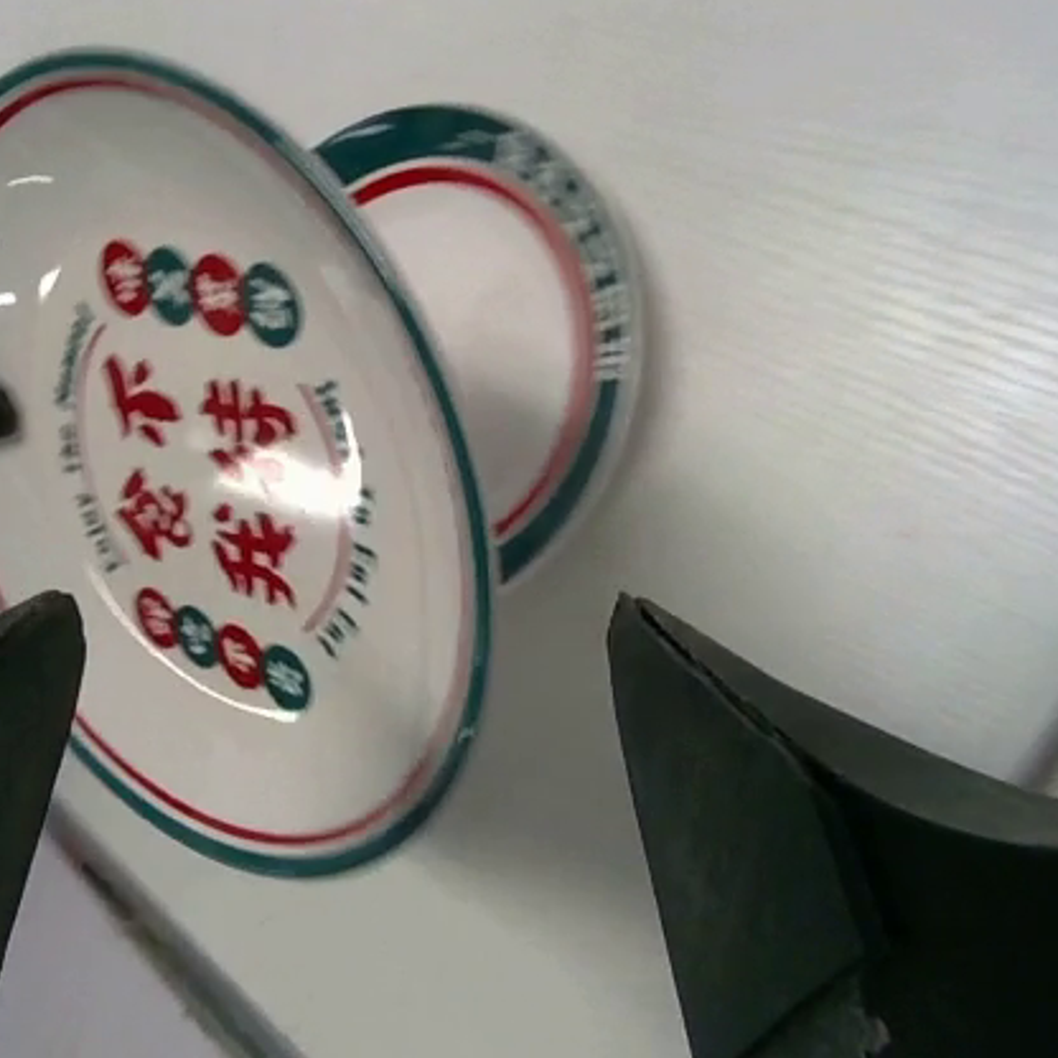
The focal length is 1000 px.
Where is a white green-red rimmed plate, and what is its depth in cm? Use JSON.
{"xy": [502, 237], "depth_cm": 36.1}
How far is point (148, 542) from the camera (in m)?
0.271
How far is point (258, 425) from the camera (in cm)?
22.8
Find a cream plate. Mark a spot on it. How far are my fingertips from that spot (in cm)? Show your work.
Where the fingertips would meet: pixel (345, 619), depth ≈ 14.9 cm
Cream plate: pixel (237, 466), depth ≈ 23.8 cm
Forward = object depth - fingertip depth = 23.8 - 14.9 = 8.9 cm
Right of the fingertips ≈ -2.9 cm
Down from the fingertips ≈ -2.7 cm
Total distance = sqrt(forward^2 + right^2 + down^2) = sqrt(8.9^2 + (-2.9)^2 + (-2.7)^2) = 9.7 cm
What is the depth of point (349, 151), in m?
0.396
